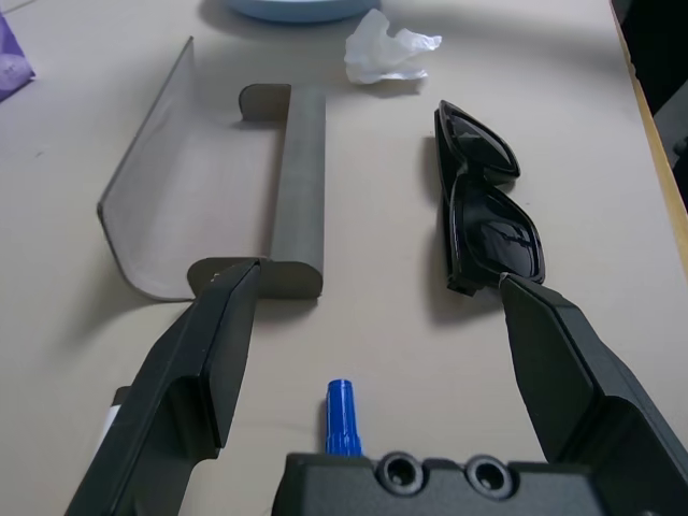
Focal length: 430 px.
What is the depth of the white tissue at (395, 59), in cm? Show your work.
Actual size ≈ 6.6 cm
Edges: (347, 38), (426, 72)
Size in pixels = √((426 − 347)² + (72 − 38)²) = 86 px
Distance = focal length × actual size ÷ size in pixels = 430 × 6.6 ÷ 86 = 33.0 cm
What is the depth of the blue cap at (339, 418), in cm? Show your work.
Actual size ≈ 1.0 cm
Edges: (327, 418), (355, 418)
Size in pixels = 355 − 327 = 28 px
Distance = focal length × actual size ÷ size in pixels = 430 × 1.0 ÷ 28 = 15.4 cm
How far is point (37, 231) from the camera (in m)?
0.224
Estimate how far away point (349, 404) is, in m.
0.156
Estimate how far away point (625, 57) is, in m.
0.373
